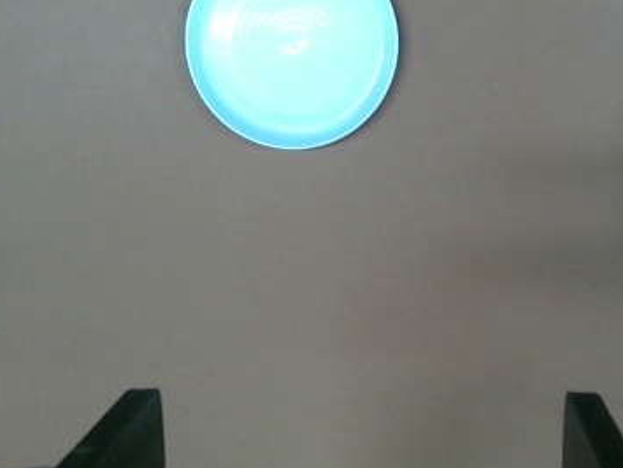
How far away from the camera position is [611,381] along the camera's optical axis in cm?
63.7

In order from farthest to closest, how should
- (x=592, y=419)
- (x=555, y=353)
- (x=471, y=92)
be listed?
(x=555, y=353) → (x=471, y=92) → (x=592, y=419)

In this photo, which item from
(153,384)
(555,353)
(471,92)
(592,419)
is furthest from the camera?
(153,384)

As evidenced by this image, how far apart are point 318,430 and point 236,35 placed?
0.383m

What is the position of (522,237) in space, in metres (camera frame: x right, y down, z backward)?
(0.196, 0.004, -0.616)

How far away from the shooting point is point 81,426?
28.18 inches

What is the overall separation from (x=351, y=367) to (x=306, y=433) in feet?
0.271

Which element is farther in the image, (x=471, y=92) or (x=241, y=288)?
(x=241, y=288)

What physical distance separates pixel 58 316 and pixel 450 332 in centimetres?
37.3

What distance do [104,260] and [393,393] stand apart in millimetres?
302

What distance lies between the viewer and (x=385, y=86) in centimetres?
58.9

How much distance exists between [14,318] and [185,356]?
16.6 centimetres

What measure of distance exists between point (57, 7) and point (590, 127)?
0.491m

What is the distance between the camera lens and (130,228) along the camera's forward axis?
2.174 feet

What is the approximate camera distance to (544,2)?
0.566 meters

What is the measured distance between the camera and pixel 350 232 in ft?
2.088

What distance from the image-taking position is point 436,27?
0.583 metres

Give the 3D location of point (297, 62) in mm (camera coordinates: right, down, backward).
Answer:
(-12, -153, -603)

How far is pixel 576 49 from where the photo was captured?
571 millimetres

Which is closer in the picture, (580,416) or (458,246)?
(580,416)

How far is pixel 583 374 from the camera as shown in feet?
2.096

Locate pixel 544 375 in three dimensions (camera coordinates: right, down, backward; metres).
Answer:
(0.225, 0.137, -0.644)

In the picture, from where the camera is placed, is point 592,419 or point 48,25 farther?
point 48,25
